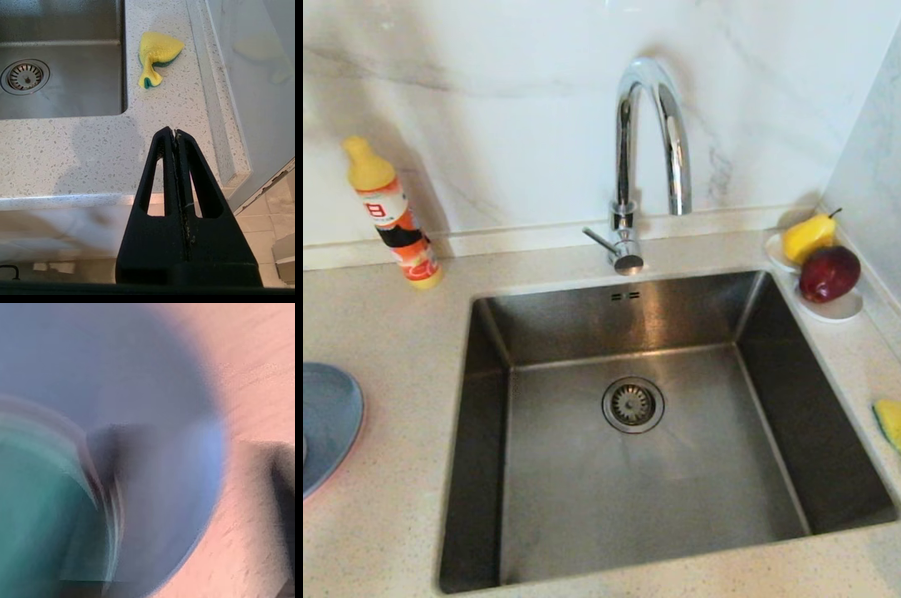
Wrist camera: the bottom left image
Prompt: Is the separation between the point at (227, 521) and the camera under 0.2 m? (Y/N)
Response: N

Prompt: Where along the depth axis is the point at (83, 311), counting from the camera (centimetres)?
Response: 24.5 cm

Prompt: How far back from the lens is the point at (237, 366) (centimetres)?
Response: 28.5 cm

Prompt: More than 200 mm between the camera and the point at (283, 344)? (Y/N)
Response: Y

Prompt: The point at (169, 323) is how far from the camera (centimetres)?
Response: 26.5 cm

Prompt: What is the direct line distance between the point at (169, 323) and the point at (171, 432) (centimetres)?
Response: 6.2 cm

